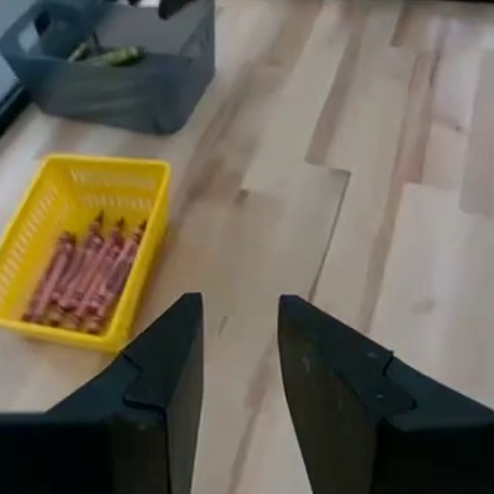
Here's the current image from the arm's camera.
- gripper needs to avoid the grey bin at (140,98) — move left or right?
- right
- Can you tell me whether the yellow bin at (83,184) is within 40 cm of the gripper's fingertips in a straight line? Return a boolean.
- true
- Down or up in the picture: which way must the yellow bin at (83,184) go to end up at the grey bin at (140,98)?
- up
